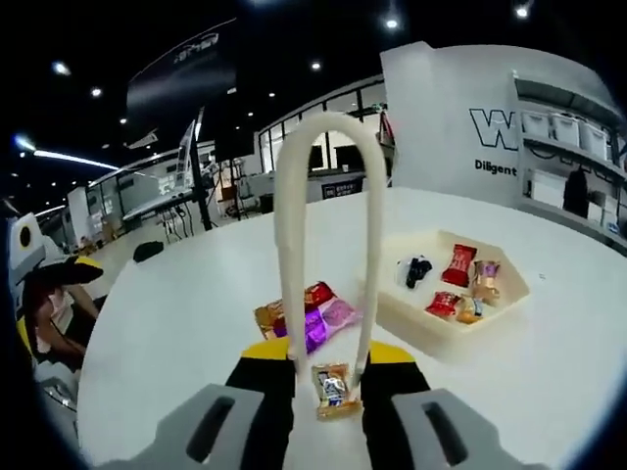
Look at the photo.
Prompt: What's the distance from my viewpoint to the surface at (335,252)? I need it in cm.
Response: 33.6 centimetres

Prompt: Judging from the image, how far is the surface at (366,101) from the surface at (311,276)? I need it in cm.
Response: 375.5 centimetres

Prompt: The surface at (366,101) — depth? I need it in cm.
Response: 288.8 centimetres

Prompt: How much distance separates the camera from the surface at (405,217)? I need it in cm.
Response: 48.9 centimetres

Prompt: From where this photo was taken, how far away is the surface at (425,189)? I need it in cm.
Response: 222.8 centimetres

